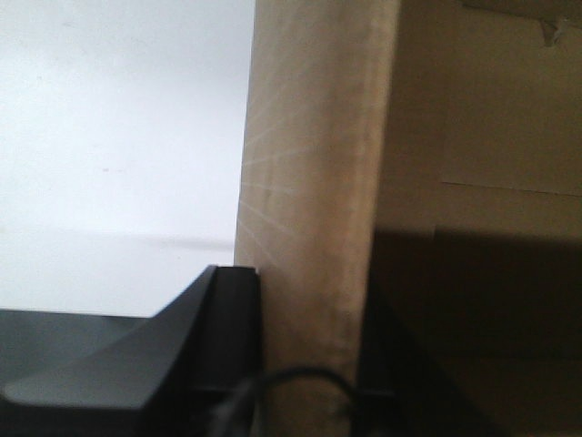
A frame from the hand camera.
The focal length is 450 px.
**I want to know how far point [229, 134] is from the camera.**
42.7 centimetres

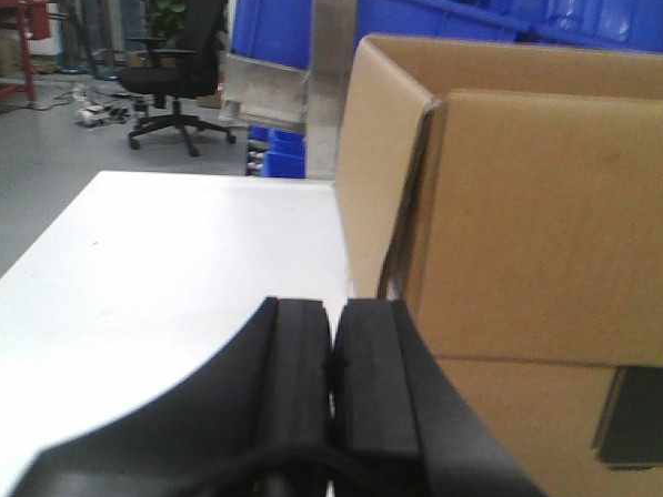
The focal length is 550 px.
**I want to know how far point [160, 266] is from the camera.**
59.0 centimetres

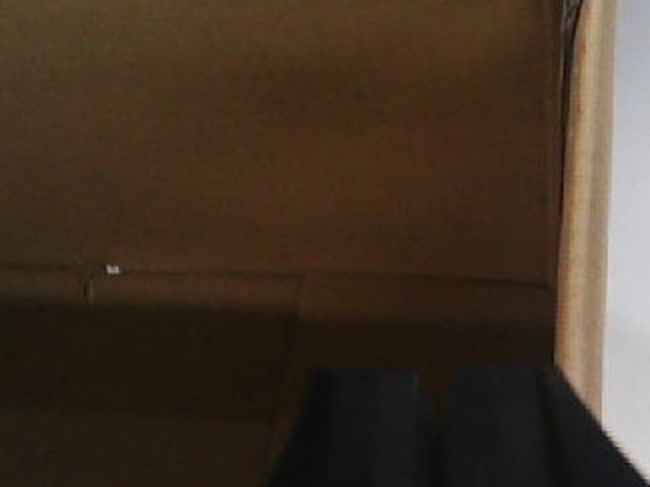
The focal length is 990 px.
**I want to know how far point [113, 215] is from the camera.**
47.2 centimetres

